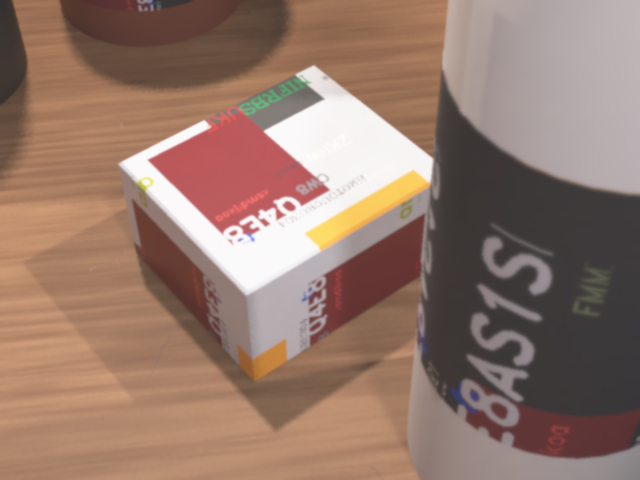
Prompt: What distance separates the box at 281,217 from the camera?
Response: Maybe 265 mm.

Prompt: How far back from the point at 427,386 is the point at 356,131 along the optical axis?
Response: Approximately 56 mm.

Prompt: What's the 3D distance the box at 281,217 to the point at 356,131?
Response: About 37 mm.

Prompt: How far is the point at 535,182 from where the picture was taken?
Response: About 165 mm.

Prompt: The point at 114,18 is how far from the point at 538,361?
Response: roughly 224 mm

